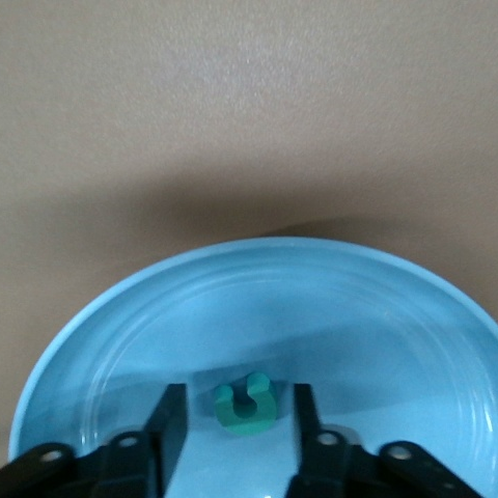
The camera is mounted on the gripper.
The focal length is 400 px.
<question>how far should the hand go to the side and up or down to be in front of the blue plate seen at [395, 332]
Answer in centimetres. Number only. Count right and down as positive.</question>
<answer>6.1, -3.2</answer>
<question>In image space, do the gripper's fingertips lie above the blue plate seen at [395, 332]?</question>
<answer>no</answer>
